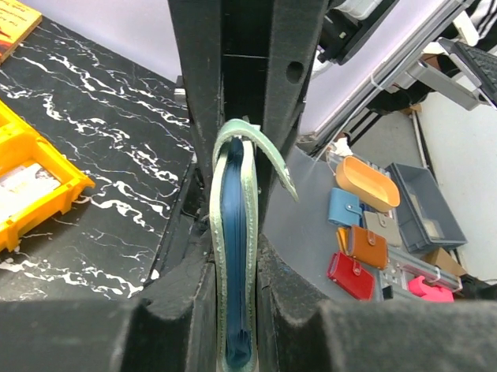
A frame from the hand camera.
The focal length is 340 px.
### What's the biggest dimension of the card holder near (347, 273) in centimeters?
about 11.1 cm

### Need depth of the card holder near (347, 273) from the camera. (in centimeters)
about 71.8 cm

